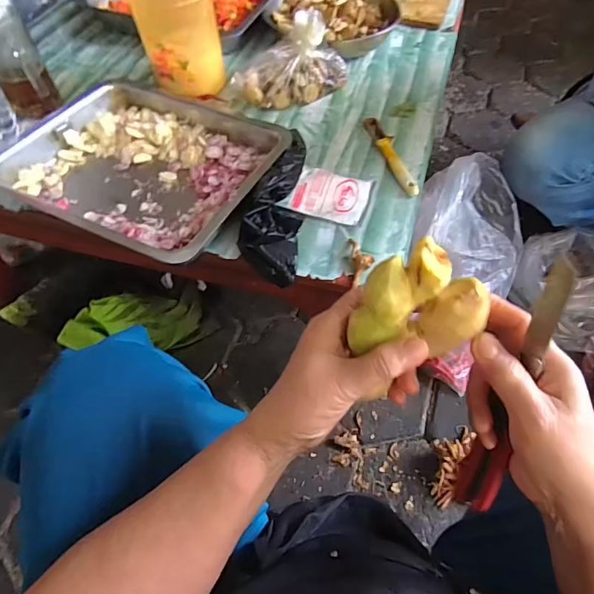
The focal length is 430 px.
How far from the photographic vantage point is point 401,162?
0.61m

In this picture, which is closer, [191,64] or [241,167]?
[241,167]

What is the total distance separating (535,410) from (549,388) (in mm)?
21

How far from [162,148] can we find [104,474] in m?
0.48

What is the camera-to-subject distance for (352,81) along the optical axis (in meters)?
0.76

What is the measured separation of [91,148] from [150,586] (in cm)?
59.2

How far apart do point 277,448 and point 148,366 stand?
0.538 feet

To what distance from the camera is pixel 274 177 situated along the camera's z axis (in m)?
0.55

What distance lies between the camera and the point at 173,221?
0.58 m

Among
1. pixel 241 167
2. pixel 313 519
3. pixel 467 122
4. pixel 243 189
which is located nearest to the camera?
pixel 313 519

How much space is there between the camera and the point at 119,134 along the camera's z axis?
25.97 inches

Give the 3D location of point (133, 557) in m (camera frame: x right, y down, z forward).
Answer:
(-0.101, 0.165, 0.278)

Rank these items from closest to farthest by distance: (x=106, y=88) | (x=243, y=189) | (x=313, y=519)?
(x=313, y=519)
(x=243, y=189)
(x=106, y=88)

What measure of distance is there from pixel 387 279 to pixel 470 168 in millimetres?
469

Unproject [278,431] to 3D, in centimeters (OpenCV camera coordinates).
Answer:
(-1.1, 8.8, 27.7)

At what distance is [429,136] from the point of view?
66.7cm

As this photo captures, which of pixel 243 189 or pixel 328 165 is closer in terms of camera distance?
pixel 243 189

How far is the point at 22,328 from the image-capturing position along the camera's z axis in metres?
0.91

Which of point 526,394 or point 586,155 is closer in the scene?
point 526,394

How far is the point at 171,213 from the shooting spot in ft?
1.94

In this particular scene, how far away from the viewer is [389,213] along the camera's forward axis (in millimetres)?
577

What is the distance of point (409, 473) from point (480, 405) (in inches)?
19.64

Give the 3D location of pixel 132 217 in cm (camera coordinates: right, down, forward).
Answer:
(-21.0, -10.2, 58.7)
